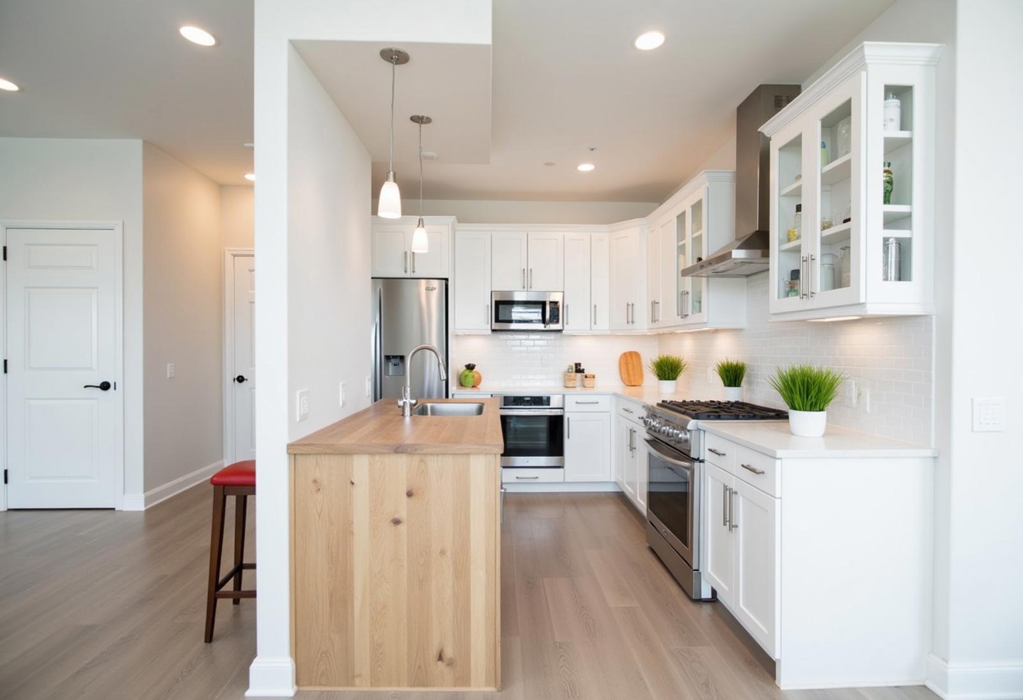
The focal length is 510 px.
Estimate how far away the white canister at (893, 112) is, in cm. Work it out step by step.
Opposite edges: (892, 93), (892, 131)
True span ~ 14.2 cm
Apparent span = 131 - 93 = 38 px
Depth = focal length * true span / apparent span = 510 * 14.2 / 38 = 190.6 cm
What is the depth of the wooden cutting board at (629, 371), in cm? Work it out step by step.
Opposite edges: (630, 350), (630, 387)
True span ~ 36.1 cm
Apparent span = 387 - 350 = 37 px
Depth = focal length * true span / apparent span = 510 * 36.1 / 37 = 497.6 cm
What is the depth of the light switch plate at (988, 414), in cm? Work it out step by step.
Opposite edges: (988, 397), (988, 432)
True span ~ 12.9 cm
Apparent span = 432 - 397 = 35 px
Depth = focal length * true span / apparent span = 510 * 12.9 / 35 = 188.0 cm
